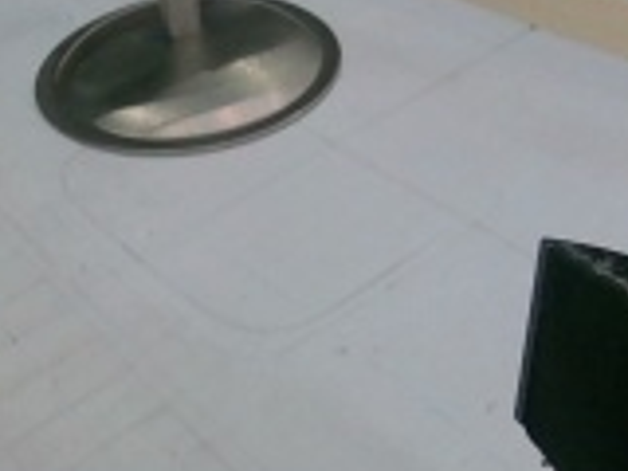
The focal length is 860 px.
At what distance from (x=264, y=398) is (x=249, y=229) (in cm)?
8.0

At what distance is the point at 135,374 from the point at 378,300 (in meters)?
0.085

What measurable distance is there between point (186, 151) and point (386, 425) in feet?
0.514

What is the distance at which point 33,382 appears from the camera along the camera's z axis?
0.265 metres

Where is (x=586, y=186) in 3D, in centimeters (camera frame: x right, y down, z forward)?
(9.6, -1.7, 33.8)

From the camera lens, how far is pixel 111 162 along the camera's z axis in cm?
35.7

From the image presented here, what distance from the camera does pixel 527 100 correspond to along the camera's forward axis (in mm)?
383

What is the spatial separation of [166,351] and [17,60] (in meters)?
0.226

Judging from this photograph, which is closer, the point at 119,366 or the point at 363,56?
the point at 119,366

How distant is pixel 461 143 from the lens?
1.179 feet

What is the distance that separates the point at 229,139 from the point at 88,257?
8.5 cm

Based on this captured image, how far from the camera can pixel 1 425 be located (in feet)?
0.827

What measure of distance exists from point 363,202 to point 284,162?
0.131ft

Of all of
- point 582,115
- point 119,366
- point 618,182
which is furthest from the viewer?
point 582,115

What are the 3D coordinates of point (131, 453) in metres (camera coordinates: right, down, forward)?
(-0.054, 0.064, 0.245)

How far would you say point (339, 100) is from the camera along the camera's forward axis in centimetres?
38.7

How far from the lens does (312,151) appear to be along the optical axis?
1.180 feet

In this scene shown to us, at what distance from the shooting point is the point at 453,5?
0.449 m

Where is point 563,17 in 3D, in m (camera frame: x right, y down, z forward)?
(0.115, -0.104, 0.443)

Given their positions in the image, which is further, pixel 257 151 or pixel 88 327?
pixel 257 151

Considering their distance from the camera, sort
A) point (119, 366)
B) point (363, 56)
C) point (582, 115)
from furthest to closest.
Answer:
point (363, 56) → point (582, 115) → point (119, 366)

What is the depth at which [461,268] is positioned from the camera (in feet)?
0.998
